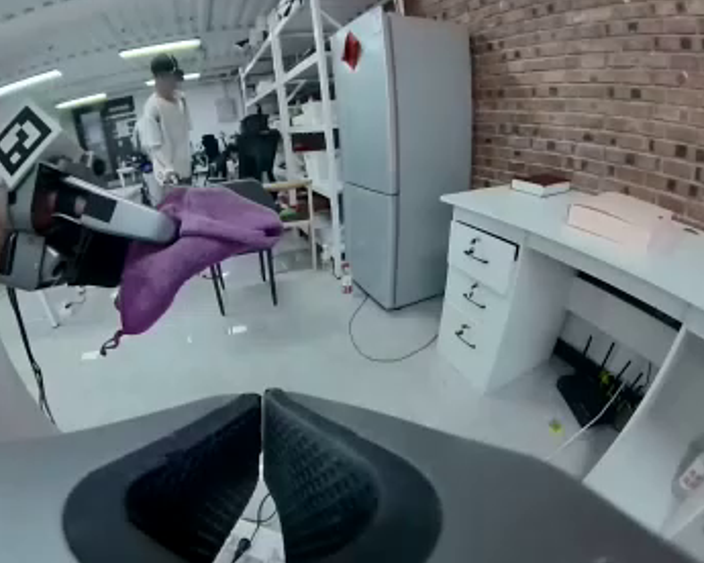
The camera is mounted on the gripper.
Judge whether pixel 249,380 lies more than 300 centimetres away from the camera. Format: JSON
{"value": false}

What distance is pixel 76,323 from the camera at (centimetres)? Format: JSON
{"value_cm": 164.4}

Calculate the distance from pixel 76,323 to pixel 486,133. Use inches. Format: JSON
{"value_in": 114.7}

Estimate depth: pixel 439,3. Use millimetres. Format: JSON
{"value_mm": 1455}

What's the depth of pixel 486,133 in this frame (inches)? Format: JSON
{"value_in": 63.4}

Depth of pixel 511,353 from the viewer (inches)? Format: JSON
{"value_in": 51.6}

